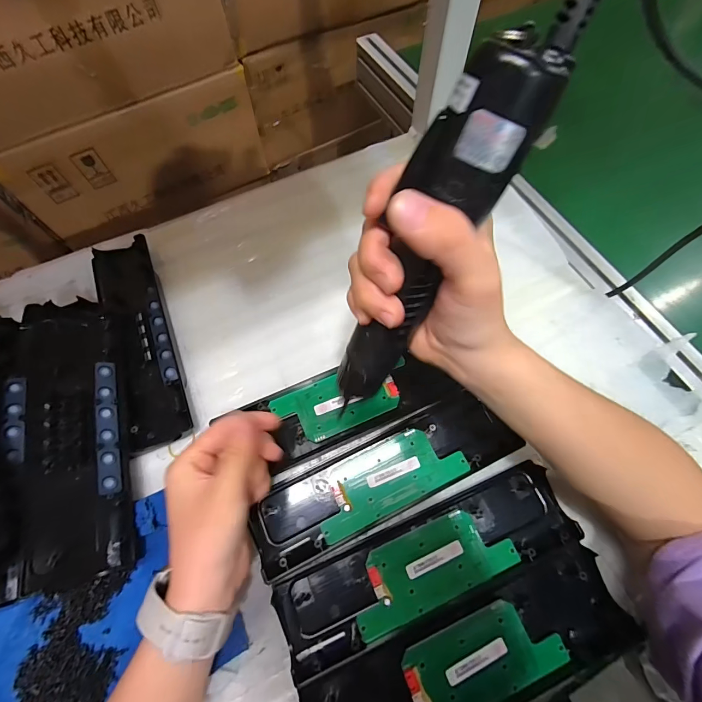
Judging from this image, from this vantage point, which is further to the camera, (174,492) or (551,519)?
(551,519)

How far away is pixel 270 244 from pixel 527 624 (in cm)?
45.4

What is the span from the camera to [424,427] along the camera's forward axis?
34.4cm

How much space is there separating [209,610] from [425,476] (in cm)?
18.7

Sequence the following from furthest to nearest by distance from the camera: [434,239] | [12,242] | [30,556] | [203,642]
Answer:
[12,242]
[30,556]
[203,642]
[434,239]

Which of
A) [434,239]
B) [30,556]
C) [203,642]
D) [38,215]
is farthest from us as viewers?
[38,215]

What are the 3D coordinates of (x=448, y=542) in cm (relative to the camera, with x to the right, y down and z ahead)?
(8.1, 15.7, 29.7)

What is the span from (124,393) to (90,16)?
2.241ft

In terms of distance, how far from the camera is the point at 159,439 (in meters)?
0.346

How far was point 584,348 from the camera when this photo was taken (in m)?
0.378

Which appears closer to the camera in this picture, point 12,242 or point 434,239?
point 434,239

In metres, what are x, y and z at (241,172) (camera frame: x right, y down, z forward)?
(-0.294, -0.478, 0.967)

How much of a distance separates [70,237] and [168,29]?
527mm

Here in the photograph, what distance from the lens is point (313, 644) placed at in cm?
27.6

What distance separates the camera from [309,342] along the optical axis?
0.384 metres

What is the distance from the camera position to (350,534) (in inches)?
12.01

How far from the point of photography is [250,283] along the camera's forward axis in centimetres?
42.5

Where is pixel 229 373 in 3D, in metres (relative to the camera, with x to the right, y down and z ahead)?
(-0.125, 0.023, 0.371)

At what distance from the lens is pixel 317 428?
0.338m

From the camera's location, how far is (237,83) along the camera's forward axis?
2.650ft

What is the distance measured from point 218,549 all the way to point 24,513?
16.7 centimetres

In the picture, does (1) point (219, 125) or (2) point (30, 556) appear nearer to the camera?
(2) point (30, 556)

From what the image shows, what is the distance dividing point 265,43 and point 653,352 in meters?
0.930
